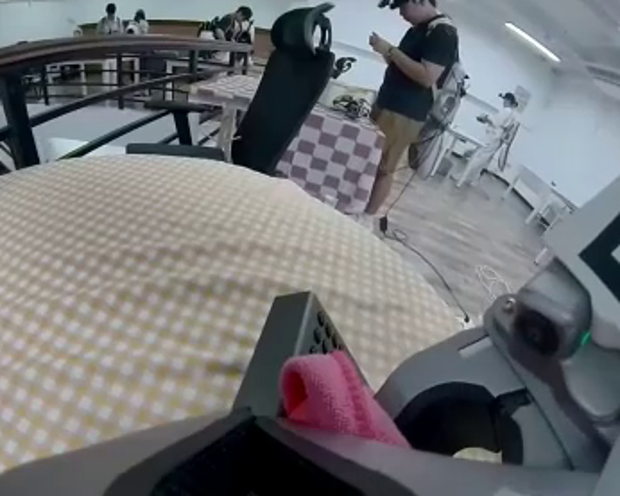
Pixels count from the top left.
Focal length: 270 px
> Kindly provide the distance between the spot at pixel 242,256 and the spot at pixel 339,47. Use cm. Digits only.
636.7
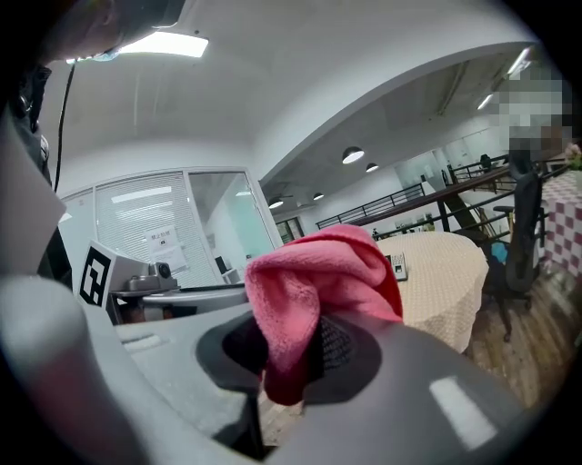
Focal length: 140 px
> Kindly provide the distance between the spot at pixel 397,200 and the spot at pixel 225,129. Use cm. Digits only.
745.2
